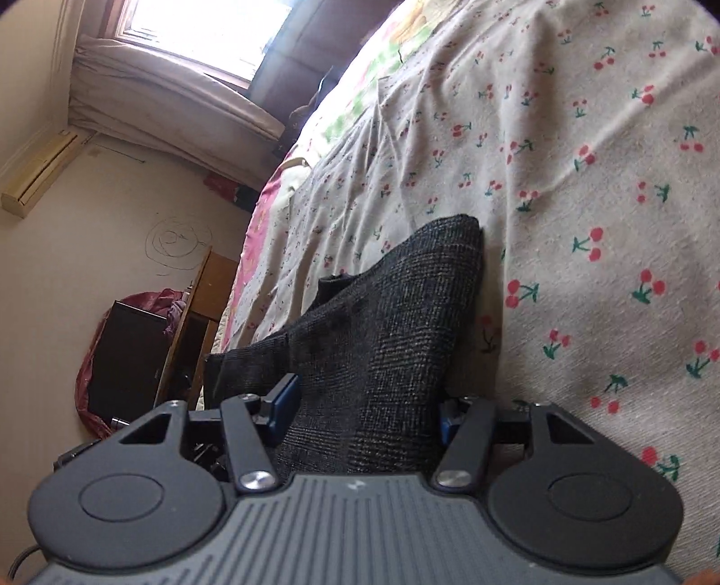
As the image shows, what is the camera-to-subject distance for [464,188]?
7.48 inches

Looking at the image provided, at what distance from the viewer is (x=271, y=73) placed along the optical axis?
5.600 ft

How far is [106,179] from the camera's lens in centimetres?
181.3

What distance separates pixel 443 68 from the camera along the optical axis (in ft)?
0.787

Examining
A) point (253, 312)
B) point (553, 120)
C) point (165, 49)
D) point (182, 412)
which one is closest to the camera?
point (182, 412)

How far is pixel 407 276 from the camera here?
150mm

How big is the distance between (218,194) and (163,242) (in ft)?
2.067

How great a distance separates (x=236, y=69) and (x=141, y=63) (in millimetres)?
715

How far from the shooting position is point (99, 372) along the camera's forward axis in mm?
1288

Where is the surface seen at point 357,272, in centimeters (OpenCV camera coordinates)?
(0.2, -2.6, 29.6)

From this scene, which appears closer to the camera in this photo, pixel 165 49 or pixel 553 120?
pixel 553 120

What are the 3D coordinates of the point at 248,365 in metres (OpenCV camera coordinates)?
(-0.113, 0.067, 0.338)

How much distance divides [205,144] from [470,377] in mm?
2458

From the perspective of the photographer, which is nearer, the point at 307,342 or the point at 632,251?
the point at 632,251

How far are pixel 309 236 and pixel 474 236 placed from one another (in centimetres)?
29.5

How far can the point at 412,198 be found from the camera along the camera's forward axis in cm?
23.9

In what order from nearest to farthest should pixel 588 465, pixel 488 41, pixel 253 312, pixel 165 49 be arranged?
pixel 588 465 → pixel 488 41 → pixel 253 312 → pixel 165 49

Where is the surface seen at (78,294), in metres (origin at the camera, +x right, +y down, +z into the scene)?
(-1.586, -0.042, 1.443)

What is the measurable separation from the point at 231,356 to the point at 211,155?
7.230 feet

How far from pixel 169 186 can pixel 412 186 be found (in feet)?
8.153

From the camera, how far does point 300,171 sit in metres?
0.665

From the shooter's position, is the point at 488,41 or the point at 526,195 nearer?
the point at 526,195

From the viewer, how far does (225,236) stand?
223.9 cm
